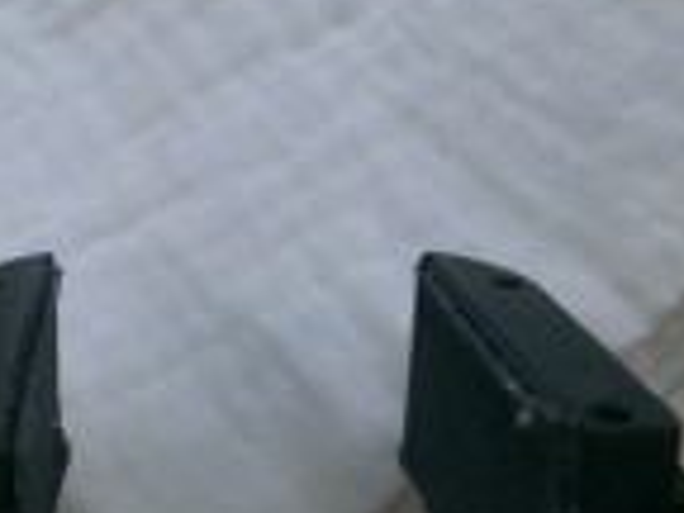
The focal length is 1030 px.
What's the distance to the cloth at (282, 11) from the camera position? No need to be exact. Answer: 16 centimetres
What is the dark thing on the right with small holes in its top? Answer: a gripper finger
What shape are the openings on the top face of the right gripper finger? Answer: round
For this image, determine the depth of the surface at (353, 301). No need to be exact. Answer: 13 centimetres
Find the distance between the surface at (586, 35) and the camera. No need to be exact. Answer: 15 centimetres
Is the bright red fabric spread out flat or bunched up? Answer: The fabric is white rather than red, and it is spread out mostly flat with some wrinkles.
